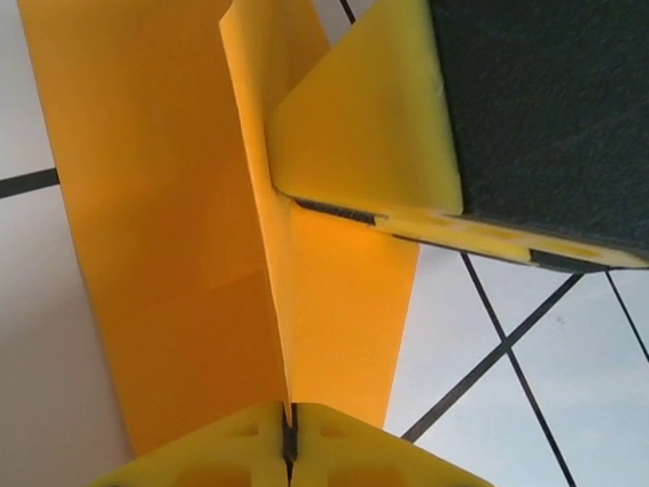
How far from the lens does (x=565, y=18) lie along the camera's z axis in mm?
69

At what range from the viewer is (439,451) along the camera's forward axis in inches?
6.37

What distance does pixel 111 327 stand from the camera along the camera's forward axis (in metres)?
0.11

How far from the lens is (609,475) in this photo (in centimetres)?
21.5

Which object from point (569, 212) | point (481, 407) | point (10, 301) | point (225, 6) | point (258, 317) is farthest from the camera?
point (481, 407)

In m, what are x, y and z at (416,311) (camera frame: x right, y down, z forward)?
(0.029, 0.022, 0.173)

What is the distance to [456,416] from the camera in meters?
0.17

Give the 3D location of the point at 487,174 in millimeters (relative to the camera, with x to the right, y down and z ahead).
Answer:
(22, -9, 72)

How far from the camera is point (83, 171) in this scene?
0.12 meters

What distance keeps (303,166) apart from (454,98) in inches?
1.19

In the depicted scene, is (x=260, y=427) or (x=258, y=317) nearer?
(x=260, y=427)

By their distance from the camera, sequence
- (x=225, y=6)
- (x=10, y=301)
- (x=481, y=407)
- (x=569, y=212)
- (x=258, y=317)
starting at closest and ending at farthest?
1. (x=569, y=212)
2. (x=10, y=301)
3. (x=258, y=317)
4. (x=225, y=6)
5. (x=481, y=407)

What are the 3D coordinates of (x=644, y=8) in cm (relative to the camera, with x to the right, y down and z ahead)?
(3.9, -2.9, 6.8)

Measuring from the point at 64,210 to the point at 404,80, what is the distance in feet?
0.26

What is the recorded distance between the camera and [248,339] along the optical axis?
12.8 centimetres

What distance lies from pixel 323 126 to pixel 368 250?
0.261ft

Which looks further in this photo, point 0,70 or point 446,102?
point 0,70

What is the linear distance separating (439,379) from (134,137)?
0.12 meters

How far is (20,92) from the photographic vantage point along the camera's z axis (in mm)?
113

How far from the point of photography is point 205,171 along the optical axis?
0.446 ft

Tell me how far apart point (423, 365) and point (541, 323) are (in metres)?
0.07

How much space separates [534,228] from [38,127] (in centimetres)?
10.3

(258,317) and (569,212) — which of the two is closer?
(569,212)
